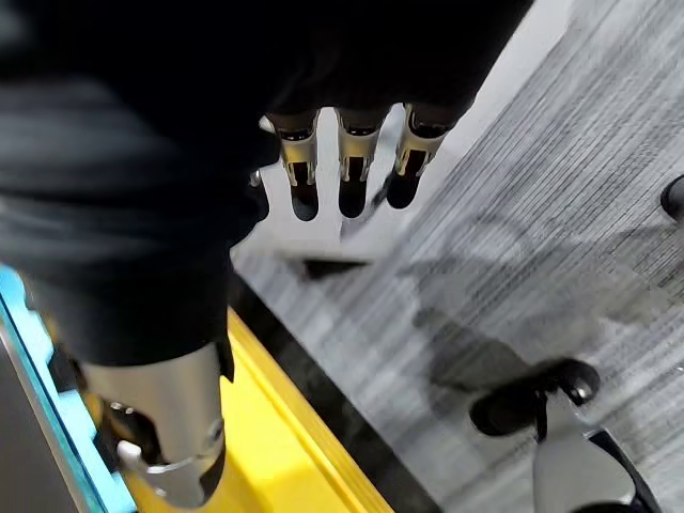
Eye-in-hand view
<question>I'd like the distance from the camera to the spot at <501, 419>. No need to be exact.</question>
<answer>0.52 m</answer>
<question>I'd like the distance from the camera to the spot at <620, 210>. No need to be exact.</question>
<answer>0.44 m</answer>
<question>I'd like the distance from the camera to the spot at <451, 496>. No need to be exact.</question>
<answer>0.56 m</answer>
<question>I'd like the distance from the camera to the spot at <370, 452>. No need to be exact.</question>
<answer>0.63 m</answer>
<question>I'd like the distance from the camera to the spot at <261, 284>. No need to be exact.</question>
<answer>0.74 m</answer>
